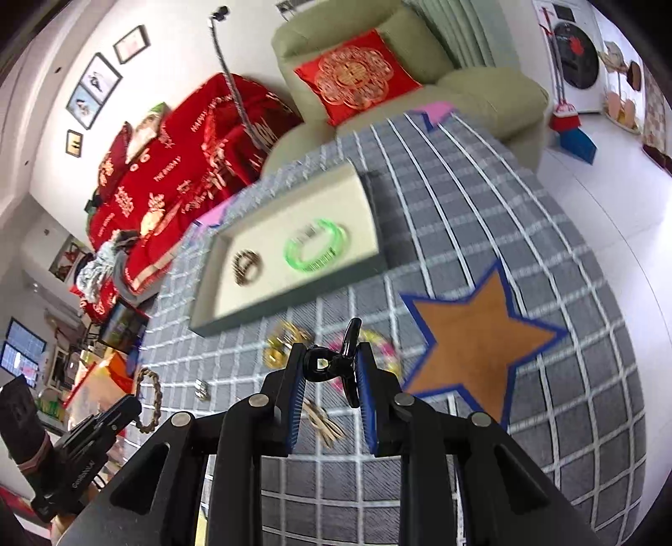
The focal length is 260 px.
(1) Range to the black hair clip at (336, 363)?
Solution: ~11.6 centimeters
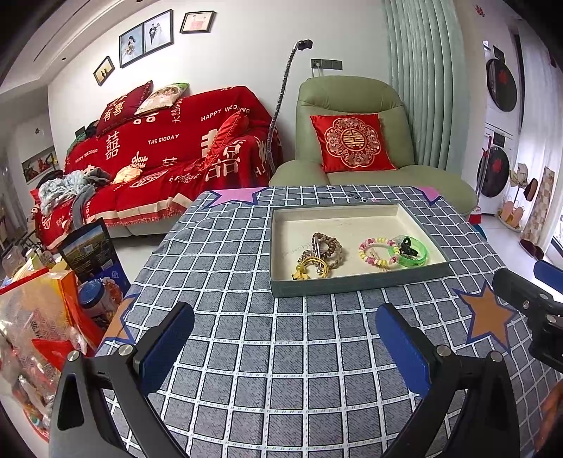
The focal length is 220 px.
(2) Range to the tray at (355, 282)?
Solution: ~28.3 centimeters
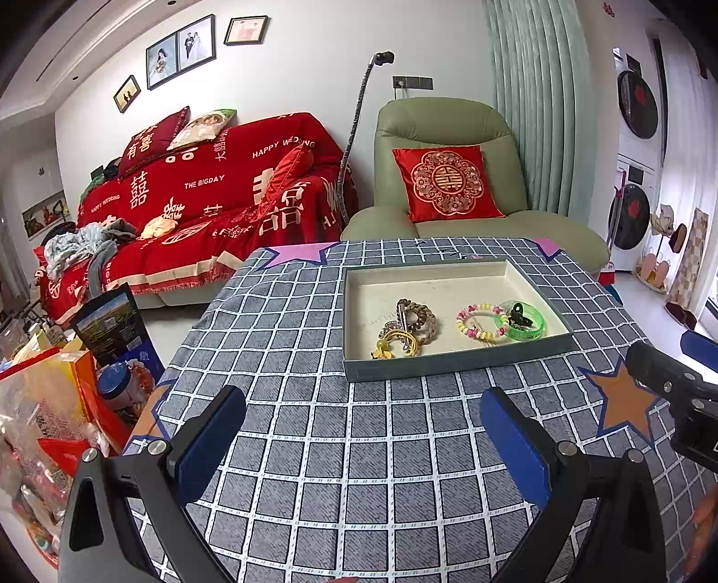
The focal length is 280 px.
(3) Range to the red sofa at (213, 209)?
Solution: ~148.9 centimeters
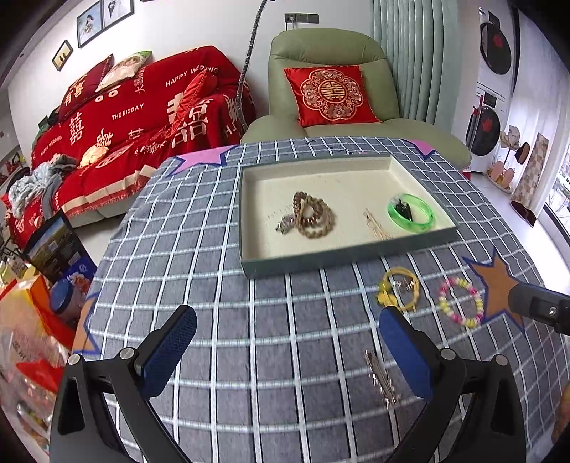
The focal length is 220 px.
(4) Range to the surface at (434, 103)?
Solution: ~80.0 centimeters
